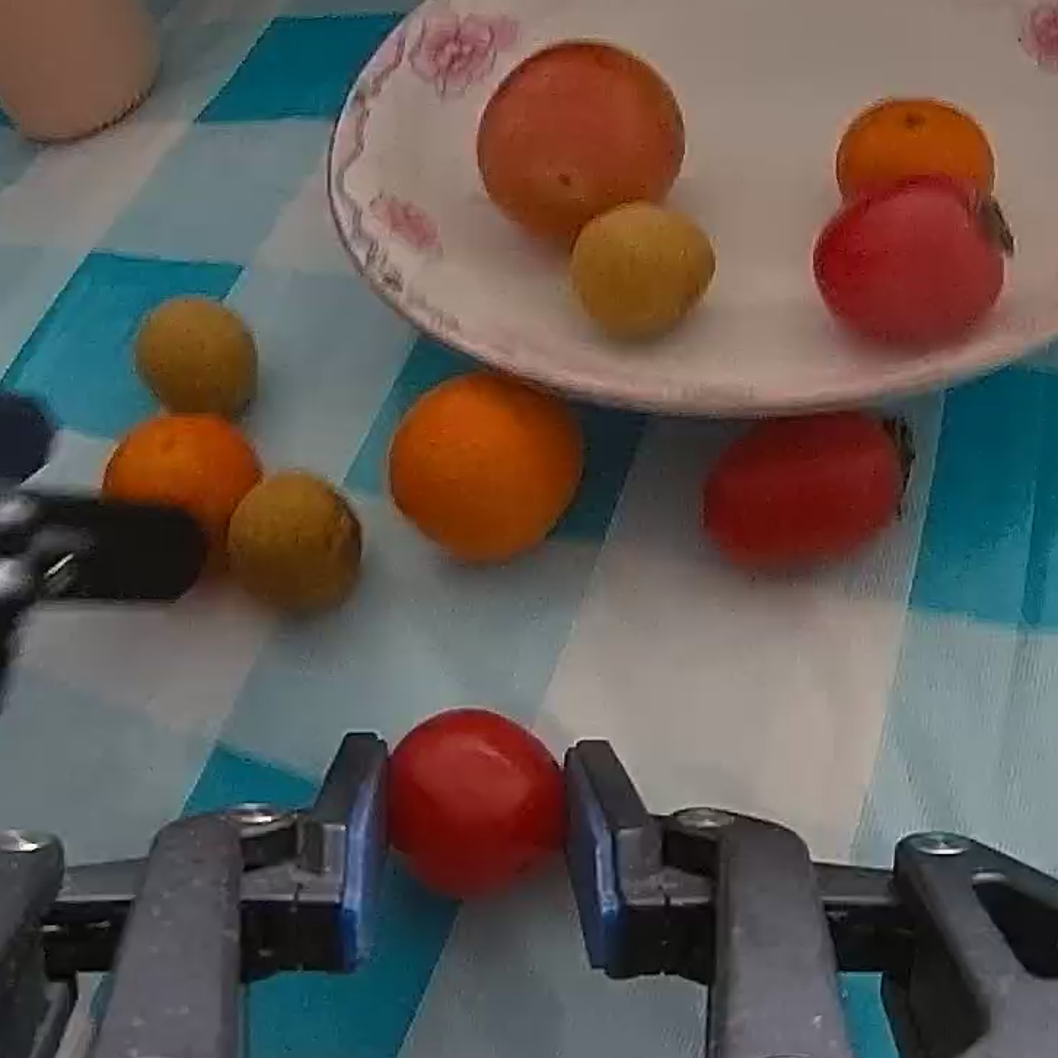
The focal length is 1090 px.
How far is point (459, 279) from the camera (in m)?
0.220
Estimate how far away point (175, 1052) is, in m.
0.061
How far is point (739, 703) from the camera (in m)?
0.175
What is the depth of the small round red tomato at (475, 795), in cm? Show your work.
Physical size ≈ 2.5 cm
Edges: (475, 708), (475, 898)
Size in the image = 898 - 708 = 190 px
Depth = focal length · physical size / size in the image = 1090 · 2.5 / 190 = 14.3 cm
